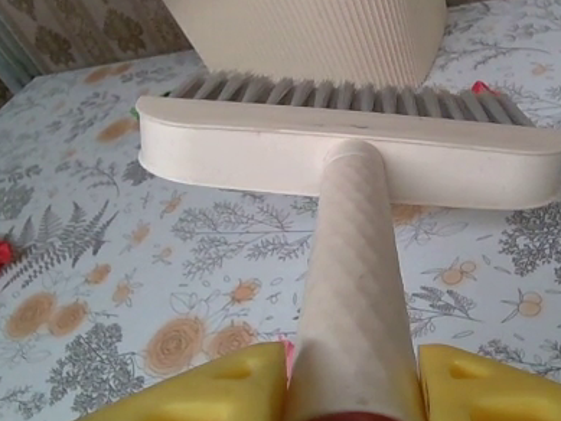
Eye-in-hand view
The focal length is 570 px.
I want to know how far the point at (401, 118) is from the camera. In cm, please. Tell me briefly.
19.5 cm or so.
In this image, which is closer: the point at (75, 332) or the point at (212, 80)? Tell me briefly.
The point at (212, 80).
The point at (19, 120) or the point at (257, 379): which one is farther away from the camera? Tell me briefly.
The point at (19, 120) is further.
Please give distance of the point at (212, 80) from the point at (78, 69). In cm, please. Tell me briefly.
That's roughly 65.7 cm.
